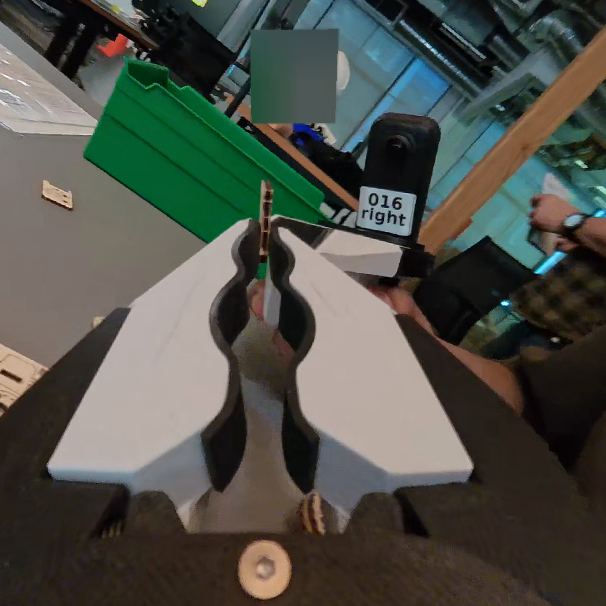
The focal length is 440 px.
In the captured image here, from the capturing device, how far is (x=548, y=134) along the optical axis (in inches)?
100.87

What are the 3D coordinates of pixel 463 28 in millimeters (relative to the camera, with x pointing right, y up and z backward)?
(1678, 2936, -4594)

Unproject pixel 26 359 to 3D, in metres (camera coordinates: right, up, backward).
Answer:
(-0.122, -0.024, -0.187)

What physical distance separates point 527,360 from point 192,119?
38.2 cm

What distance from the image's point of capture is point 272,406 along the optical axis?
1.008ft

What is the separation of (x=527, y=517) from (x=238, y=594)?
3.9 centimetres

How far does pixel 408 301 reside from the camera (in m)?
0.276

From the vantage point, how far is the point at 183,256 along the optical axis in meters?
0.395

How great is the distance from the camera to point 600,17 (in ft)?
10.784

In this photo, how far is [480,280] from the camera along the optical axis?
2.361m

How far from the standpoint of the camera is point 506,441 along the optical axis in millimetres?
73

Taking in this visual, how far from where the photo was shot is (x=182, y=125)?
0.394 m

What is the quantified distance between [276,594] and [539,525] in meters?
0.036

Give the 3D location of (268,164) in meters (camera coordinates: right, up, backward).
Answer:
(-0.052, 0.199, -0.611)

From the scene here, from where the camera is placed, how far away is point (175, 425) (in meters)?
0.071
